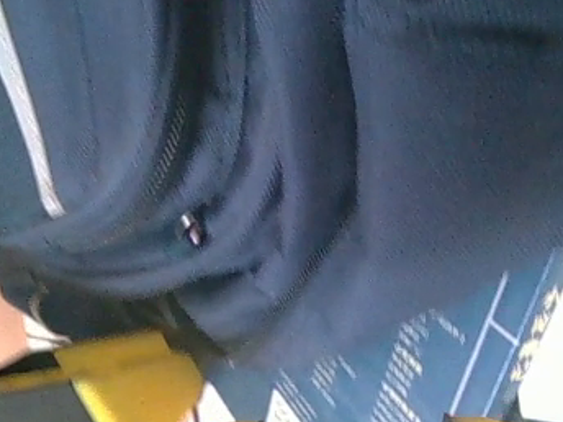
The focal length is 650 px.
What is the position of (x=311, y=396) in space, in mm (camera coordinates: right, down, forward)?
(10, 62, 214)

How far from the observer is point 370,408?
18.6 centimetres

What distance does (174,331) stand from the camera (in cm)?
27.5

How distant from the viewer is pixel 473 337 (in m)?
0.149

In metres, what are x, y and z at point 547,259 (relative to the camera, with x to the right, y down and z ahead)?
(0.055, 0.010, 0.130)

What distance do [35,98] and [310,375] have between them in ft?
0.392

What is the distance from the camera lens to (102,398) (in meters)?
0.204

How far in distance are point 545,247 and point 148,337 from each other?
0.604 ft

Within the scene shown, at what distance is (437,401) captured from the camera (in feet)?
0.529

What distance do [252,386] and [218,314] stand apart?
0.073 metres

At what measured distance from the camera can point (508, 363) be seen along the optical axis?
0.465 ft

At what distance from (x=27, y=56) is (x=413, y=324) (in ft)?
0.370

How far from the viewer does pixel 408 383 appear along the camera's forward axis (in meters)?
0.170

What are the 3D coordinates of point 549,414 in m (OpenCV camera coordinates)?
(0.061, 0.047, 0.142)

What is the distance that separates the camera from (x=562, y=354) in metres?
0.138

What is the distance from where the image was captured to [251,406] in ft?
0.842
